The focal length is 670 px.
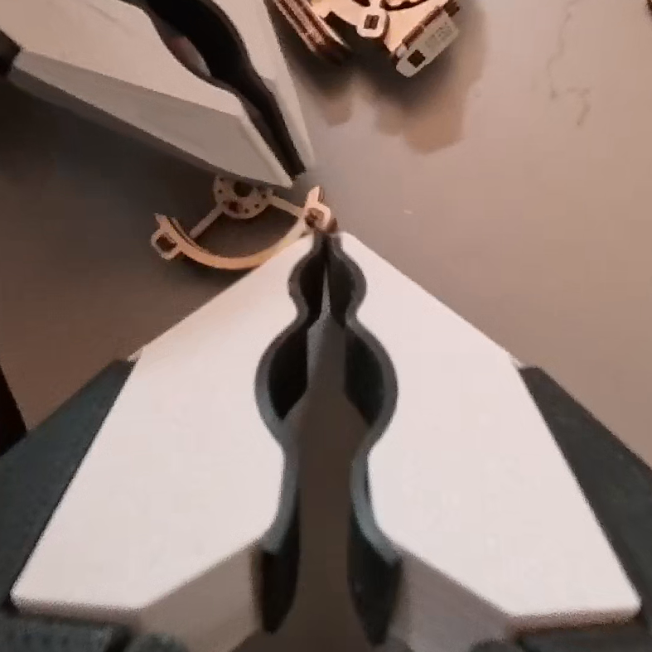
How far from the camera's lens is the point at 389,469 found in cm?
8.0

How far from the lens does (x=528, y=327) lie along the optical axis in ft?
0.52

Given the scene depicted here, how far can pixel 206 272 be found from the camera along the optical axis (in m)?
0.17

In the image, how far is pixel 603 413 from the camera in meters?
0.15

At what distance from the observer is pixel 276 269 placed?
0.12 metres

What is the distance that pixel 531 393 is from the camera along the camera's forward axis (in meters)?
0.09

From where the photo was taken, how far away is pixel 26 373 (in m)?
0.18

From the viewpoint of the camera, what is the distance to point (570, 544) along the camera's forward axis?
2.79 inches

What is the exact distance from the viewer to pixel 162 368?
94 millimetres
